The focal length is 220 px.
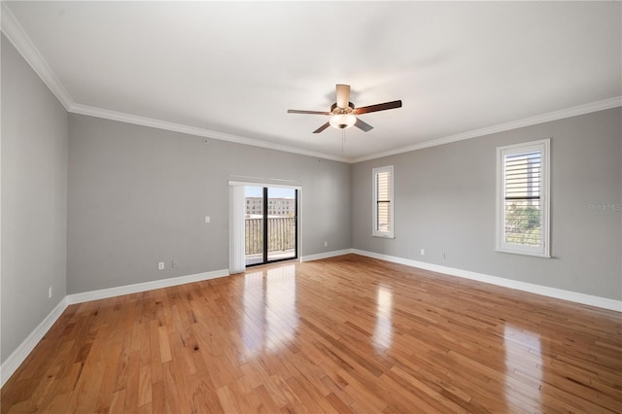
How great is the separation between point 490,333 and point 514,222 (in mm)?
2357

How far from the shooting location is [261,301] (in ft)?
10.7

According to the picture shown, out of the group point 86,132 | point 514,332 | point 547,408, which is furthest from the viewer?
point 86,132

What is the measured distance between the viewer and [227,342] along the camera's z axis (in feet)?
7.47

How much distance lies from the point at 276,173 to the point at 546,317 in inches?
196

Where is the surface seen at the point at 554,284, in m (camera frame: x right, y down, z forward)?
(3.76, 1.19, 3.45)

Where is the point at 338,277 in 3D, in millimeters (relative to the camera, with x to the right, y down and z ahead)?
(548, 1393, 4422)

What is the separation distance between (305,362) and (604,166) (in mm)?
4680

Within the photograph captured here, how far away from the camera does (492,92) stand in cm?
285

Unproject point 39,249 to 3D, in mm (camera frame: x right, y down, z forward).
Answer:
(-2858, 445, 2354)

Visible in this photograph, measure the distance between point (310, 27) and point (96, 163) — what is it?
362 centimetres

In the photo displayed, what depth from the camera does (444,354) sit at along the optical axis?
212 cm

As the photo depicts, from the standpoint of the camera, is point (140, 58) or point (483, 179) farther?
point (483, 179)

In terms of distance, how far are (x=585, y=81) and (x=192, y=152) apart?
5.60 metres

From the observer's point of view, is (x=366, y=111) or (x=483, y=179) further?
(x=483, y=179)

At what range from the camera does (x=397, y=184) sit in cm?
555

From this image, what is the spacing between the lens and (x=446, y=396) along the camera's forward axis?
164cm

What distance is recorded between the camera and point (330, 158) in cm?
621

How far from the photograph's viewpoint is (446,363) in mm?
1984

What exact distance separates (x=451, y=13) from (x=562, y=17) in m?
0.88

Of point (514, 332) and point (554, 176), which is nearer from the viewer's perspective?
point (514, 332)

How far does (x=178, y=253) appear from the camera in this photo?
396cm

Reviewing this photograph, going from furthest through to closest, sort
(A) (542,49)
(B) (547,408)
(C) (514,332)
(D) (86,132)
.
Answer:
(D) (86,132) → (C) (514,332) → (A) (542,49) → (B) (547,408)
